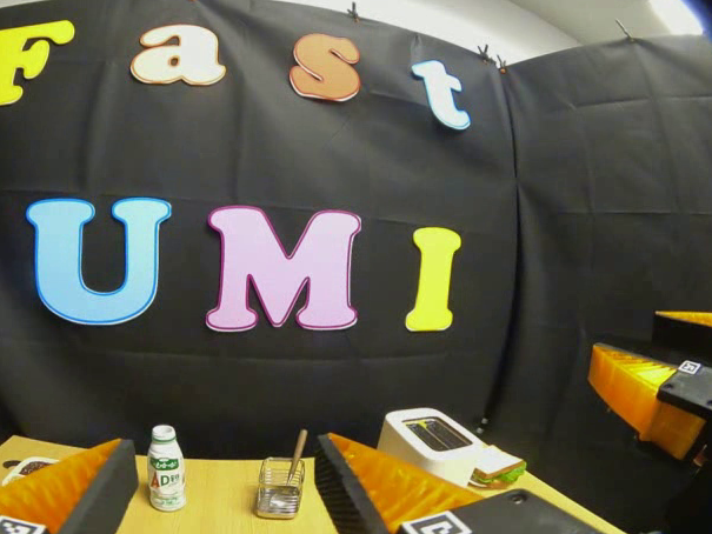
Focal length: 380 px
1. what is distance of the point at (x=531, y=186) to the camera
A) 209.0 cm
B) 425.9 cm
C) 50.3 cm
D) 102.5 cm
D
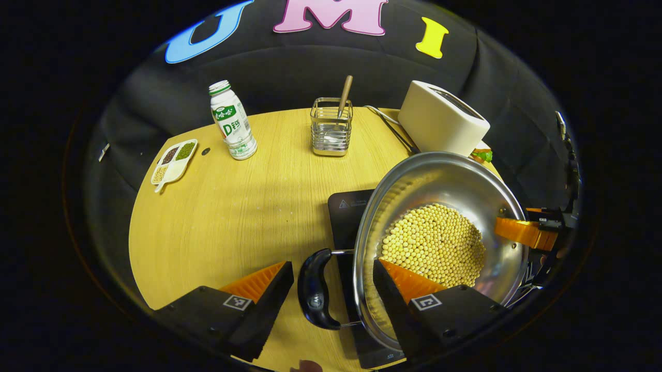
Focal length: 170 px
2. what is distance of the point at (x=207, y=167) to the camera
A) 19.3 cm
B) 31.2 cm
B
